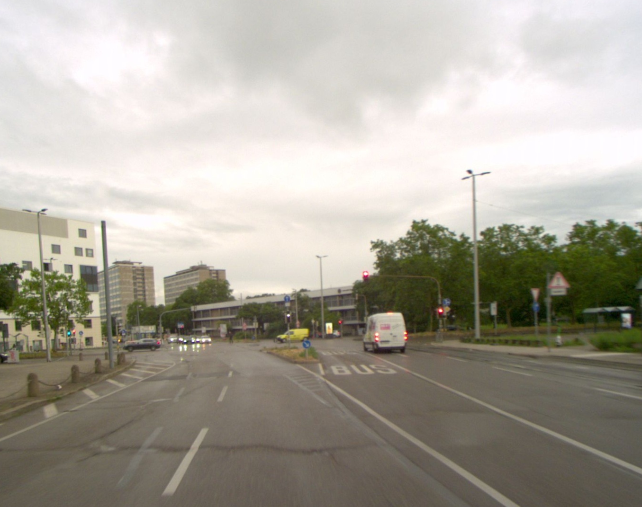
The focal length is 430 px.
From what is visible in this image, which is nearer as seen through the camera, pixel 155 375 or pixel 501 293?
pixel 155 375

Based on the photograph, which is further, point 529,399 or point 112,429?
point 529,399

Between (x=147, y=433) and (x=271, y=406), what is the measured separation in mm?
2971

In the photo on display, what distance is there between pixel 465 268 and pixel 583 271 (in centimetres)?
2014

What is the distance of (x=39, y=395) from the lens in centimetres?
1115

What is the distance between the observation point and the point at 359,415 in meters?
8.22

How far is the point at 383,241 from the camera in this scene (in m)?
61.2

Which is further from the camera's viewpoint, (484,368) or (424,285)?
(424,285)

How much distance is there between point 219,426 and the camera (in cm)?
735

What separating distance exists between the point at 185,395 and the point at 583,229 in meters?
87.8

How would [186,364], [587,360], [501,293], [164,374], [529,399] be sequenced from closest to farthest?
[529,399] → [587,360] → [164,374] → [186,364] → [501,293]

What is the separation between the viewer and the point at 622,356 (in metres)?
18.2

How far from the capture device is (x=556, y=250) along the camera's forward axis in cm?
6240

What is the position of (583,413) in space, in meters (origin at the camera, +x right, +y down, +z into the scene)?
(4.89, 3.07, 8.24)

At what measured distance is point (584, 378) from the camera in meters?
13.5

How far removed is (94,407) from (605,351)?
2048 centimetres

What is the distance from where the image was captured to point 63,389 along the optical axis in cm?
1373

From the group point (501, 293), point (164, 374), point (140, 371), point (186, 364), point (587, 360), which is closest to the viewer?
point (587, 360)

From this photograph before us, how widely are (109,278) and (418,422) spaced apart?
66.2ft

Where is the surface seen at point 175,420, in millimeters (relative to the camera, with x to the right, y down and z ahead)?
(-2998, 3378, 8072)

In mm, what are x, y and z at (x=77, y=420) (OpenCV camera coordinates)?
(-5285, 3561, 8317)

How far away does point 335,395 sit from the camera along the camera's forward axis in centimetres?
1074

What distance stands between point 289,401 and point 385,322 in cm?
1817
